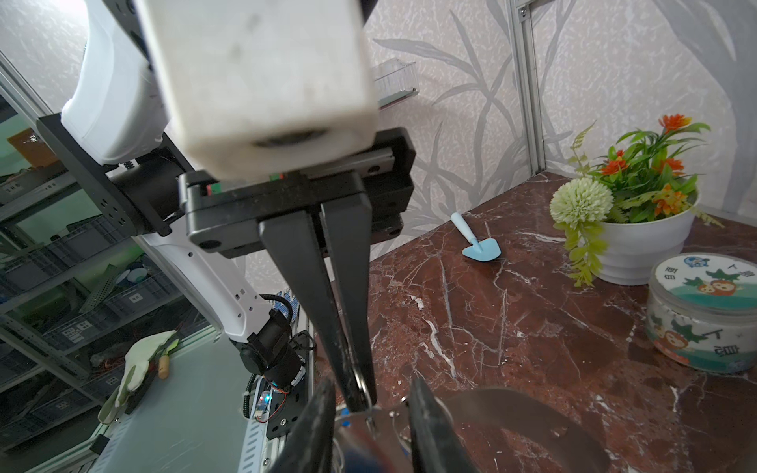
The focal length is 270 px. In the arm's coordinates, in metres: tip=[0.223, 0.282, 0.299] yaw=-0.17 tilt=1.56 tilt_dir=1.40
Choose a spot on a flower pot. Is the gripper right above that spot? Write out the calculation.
Flower pot: pixel (640, 243)
Spot straight below the gripper: below the picture
Gap right in the picture ≈ 0.293 m
Gap up in the picture ≈ 0.227 m
Picture right, in the arm's axes = (cos(yaw), sin(yaw)) = (cos(-0.17), sin(-0.17)) = (0.986, -0.169)
Picture up, in the arm's axes = (-sin(yaw), cos(yaw)) = (0.169, 0.986)
Move = gap right × picture right + gap up × picture up = 0.293 × (0.986, -0.169) + 0.227 × (0.169, 0.986) = (0.327, 0.174) m
Goal = tip + move = (0.223, 0.282) + (0.327, 0.174) = (0.550, 0.456) m
Length of the move = √(0.327² + 0.174²) = 0.370 m
Lined up (within 0.02 m)? 0.370 ≥ 0.02, so no
